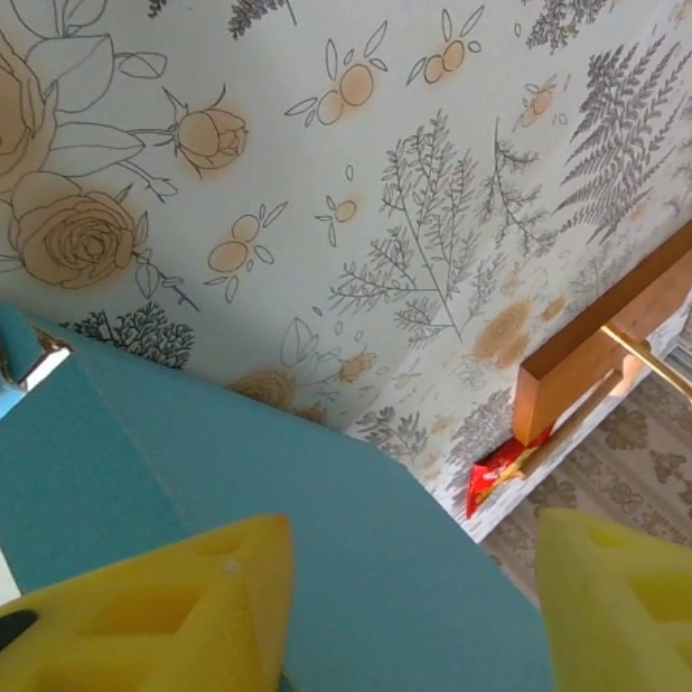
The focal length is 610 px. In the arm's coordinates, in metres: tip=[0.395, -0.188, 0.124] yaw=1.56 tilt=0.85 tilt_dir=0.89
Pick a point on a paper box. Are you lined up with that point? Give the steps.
Paper box: pixel (215, 490)
Spot straight below the gripper: (107, 201)
Gap right in the image ≈ -0.020 m, after correcting for the viewing angle (in raw pixels, the point is right of the landing spot)
Gap up in the image ≈ -0.040 m
Image right, in the arm's axes = (cos(yaw), sin(yaw)) = (cos(1.56), sin(1.56)) = (0.011, 1.000)
Image up, in the arm's axes = (-sin(yaw), cos(yaw)) = (-1.000, 0.011)
Move = gap right * image right + gap up * image up = -0.020 * (0.011, 1.000) + (-0.040) * (-1.000, 0.011) = (0.040, -0.020) m
Target = tip + move = (0.395, -0.188) + (0.040, -0.020) = (0.435, -0.208) m
Length of the move = sqrt(0.040^2 + (-0.020)^2) = 0.045 m
Lined up (within 0.02 m)? 0.045 >= 0.02, so no
